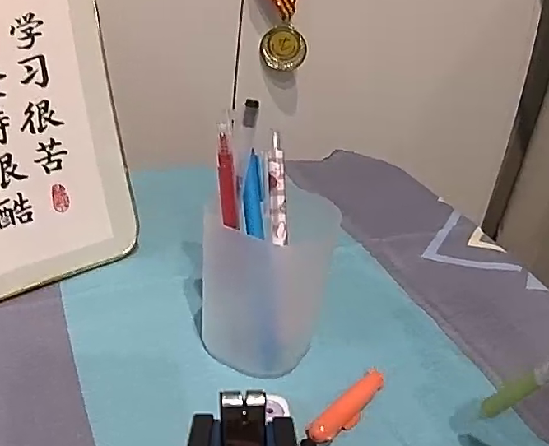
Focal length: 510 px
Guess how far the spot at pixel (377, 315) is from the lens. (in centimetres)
36.1
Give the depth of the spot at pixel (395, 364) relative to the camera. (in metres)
0.317
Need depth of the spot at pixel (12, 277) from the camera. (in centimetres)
32.4
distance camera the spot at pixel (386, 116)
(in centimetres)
78.8
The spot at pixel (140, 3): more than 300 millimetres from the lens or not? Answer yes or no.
yes
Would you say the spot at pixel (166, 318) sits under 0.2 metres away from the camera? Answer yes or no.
no
